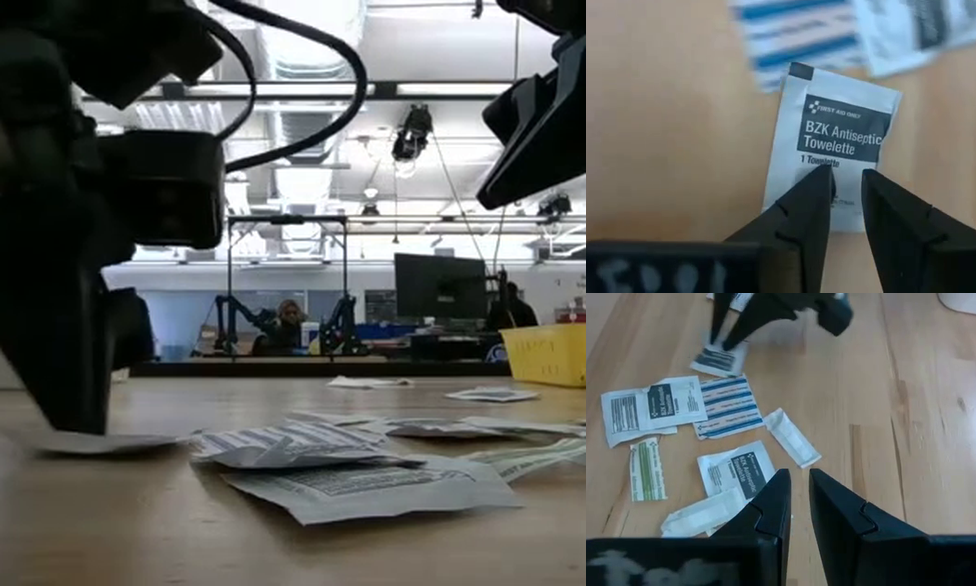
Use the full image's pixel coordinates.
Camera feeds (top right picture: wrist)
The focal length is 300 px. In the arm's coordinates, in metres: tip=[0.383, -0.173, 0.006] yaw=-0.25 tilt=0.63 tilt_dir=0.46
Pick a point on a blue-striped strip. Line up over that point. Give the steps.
Blue-striped strip: pixel (791, 14)
Where the gripper would land: (840, 180)
Offset right in the image: about -0.023 m
Offset up in the image: about 0.054 m
Image right, in the arm's axes = (cos(yaw), sin(yaw)) = (cos(-0.25), sin(-0.25)) = (0.969, -0.247)
Image up, in the arm's axes = (-sin(yaw), cos(yaw)) = (0.247, 0.969)
Move = offset right * image right + offset up * image up = -0.023 * (0.969, -0.247) + 0.054 * (0.247, 0.969) = (-0.009, 0.058) m
Target = tip + move = (0.383, -0.173) + (-0.009, 0.058) = (0.374, -0.115) m
Length of the move = sqrt((-0.009)^2 + 0.058^2) = 0.059 m
Lined up before moving (within 0.02 m)? 0.059 >= 0.02, so no
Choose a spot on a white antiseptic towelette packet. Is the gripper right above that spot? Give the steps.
White antiseptic towelette packet: pixel (837, 130)
Where the gripper would land: (840, 180)
Offset right in the image: about -0.005 m
Offset up in the image: about 0.018 m
Image right, in the arm's axes = (cos(yaw), sin(yaw)) = (cos(-0.25), sin(-0.25)) = (0.969, -0.247)
Image up, in the arm's axes = (-sin(yaw), cos(yaw)) = (0.247, 0.969)
Move = offset right * image right + offset up * image up = -0.005 * (0.969, -0.247) + 0.018 * (0.247, 0.969) = (0.000, 0.019) m
Target = tip + move = (0.383, -0.173) + (0.000, 0.019) = (0.383, -0.154) m
Length of the move = sqrt(0.000^2 + 0.019^2) = 0.019 m
Lined up (within 0.02 m)? 0.019 < 0.02, so yes
